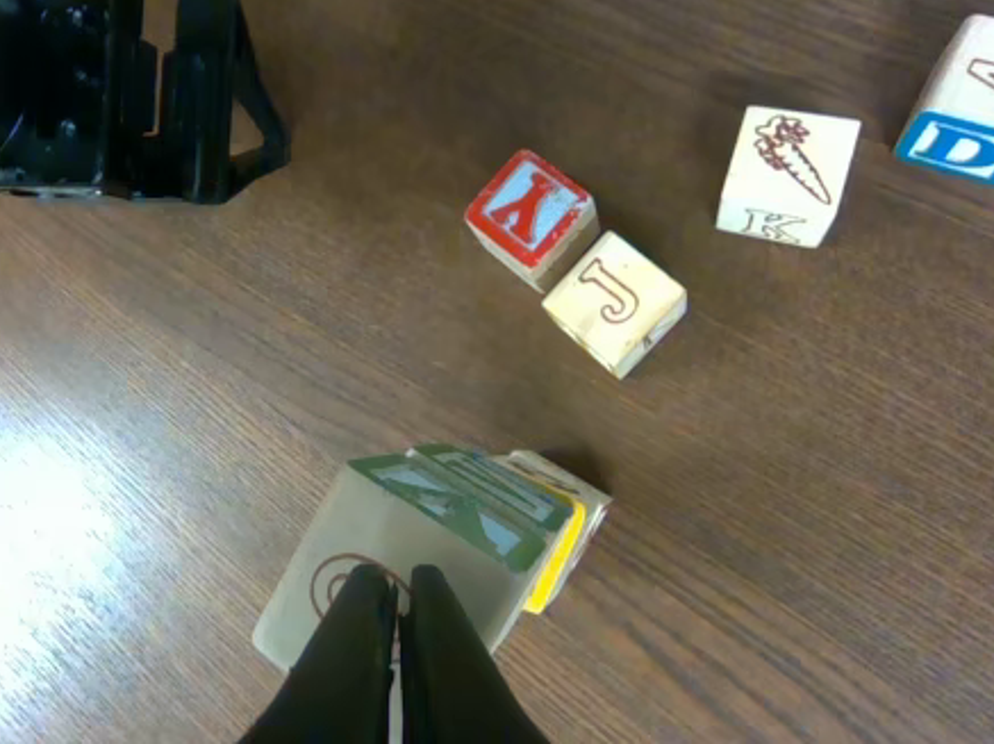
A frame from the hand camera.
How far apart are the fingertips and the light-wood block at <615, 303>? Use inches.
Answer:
5.7 in
